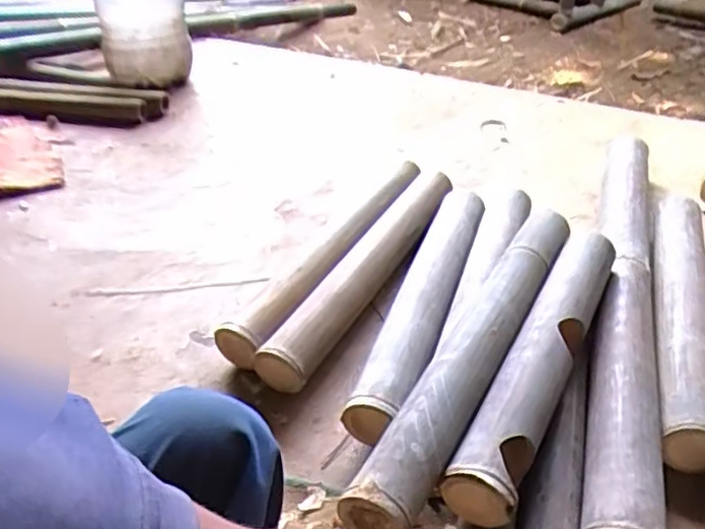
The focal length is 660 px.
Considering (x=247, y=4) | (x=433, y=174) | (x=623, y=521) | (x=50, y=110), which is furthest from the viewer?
(x=247, y=4)

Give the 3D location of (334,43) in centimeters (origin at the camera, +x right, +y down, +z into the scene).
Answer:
(-7.2, -87.0, 262.3)

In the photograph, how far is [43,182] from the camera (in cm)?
140.8

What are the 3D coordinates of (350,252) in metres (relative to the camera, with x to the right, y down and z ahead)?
(-0.003, -0.019, 1.055)

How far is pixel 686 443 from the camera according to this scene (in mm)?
748

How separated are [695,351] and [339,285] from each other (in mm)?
485

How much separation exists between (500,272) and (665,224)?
1.259 feet

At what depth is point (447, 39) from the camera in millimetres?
2630

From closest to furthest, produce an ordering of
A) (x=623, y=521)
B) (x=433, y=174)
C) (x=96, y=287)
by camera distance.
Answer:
(x=623, y=521)
(x=96, y=287)
(x=433, y=174)

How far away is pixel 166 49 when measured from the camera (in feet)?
5.276

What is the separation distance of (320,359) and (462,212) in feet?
1.329

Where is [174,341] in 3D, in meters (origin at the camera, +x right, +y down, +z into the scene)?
(-0.266, 0.116, 0.985)

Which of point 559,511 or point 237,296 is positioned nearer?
point 559,511

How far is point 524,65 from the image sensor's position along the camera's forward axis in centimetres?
245.4

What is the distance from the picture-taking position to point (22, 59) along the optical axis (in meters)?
1.778

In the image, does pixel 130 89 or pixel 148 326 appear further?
pixel 130 89

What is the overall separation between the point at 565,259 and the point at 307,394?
41.1 centimetres

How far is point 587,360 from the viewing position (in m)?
0.826

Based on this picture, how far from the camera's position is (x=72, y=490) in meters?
0.186

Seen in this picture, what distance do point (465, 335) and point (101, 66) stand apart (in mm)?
1385

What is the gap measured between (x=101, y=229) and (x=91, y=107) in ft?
1.561

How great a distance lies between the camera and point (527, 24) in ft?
8.947

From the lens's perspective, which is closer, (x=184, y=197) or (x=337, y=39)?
(x=184, y=197)
